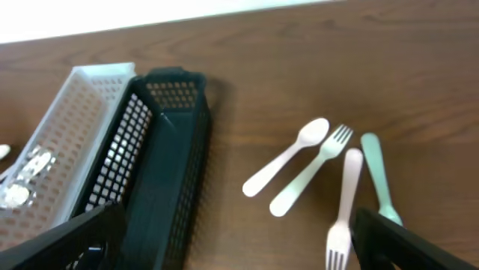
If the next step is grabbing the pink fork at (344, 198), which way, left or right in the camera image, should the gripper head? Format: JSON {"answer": "right"}
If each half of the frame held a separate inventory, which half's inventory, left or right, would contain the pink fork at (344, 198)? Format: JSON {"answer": "right"}
